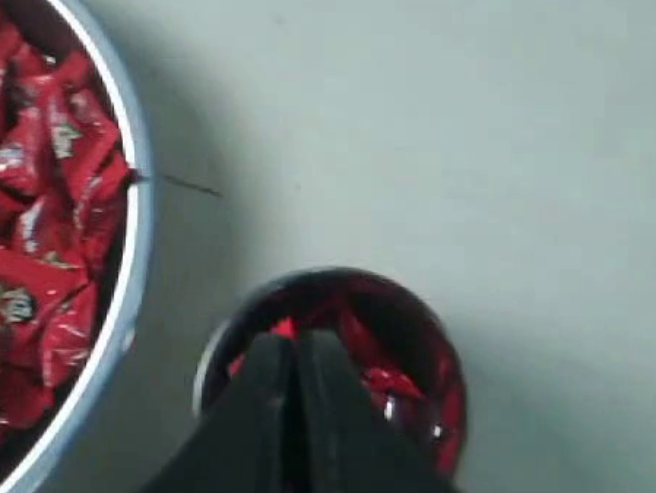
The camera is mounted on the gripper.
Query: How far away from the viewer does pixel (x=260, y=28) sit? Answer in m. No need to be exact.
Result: 0.27 m
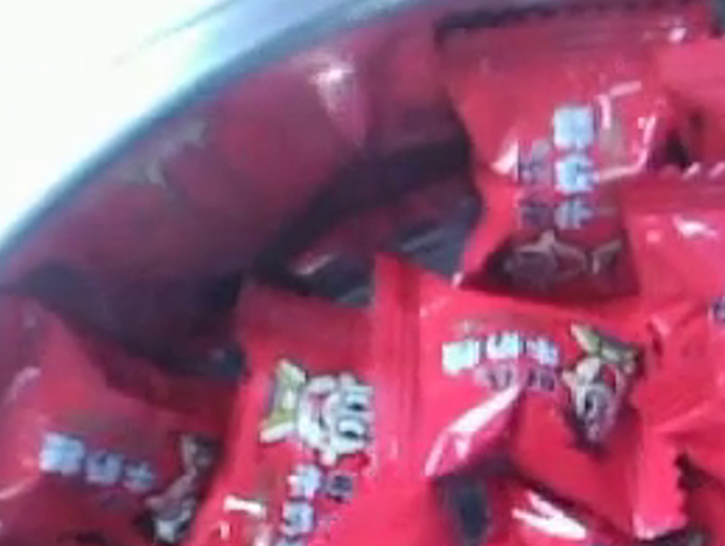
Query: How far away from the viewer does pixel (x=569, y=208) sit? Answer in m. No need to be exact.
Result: 0.16 m
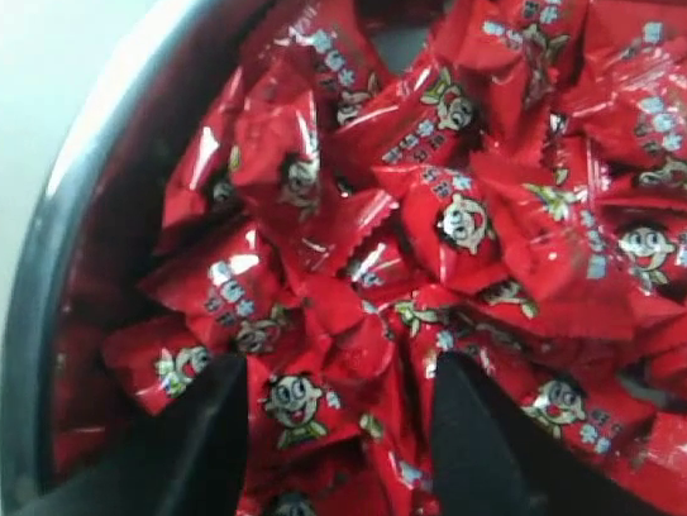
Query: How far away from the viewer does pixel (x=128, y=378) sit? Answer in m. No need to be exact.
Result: 0.13 m
